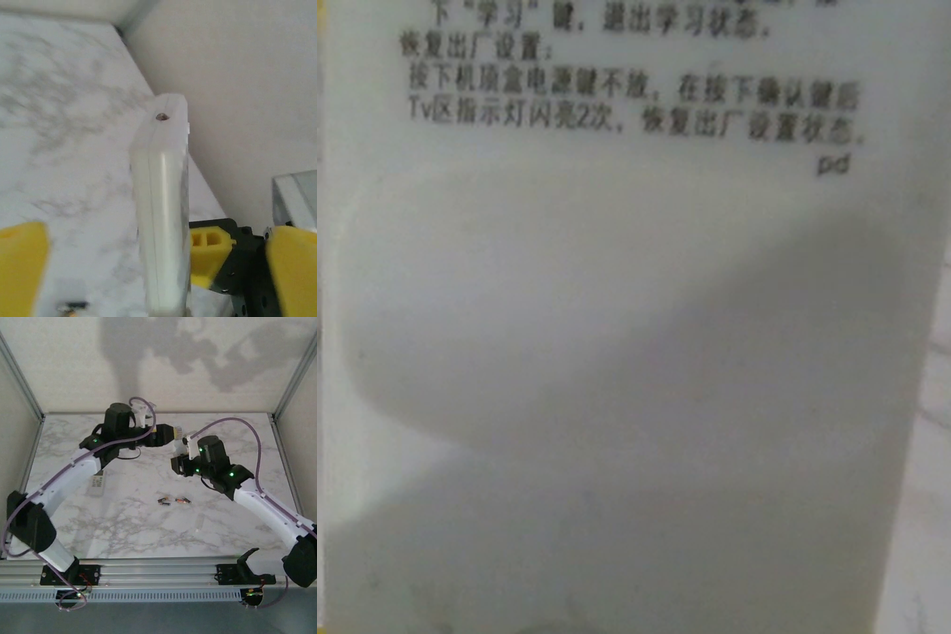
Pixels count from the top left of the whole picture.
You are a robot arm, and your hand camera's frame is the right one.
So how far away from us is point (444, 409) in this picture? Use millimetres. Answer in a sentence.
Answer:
From where the picture was taken, point (444, 409) is about 61 millimetres away.
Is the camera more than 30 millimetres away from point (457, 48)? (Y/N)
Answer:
Y
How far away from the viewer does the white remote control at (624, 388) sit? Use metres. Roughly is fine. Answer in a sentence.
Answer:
The estimated depth of the white remote control at (624, 388) from the camera is 0.06 metres.
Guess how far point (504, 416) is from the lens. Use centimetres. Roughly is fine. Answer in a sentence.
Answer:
From the viewpoint of this photo, point (504, 416) is 6 centimetres away.
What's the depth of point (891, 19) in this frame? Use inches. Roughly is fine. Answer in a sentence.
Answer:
The camera is separated from point (891, 19) by 2 inches.
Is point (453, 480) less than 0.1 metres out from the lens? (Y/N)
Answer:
Y
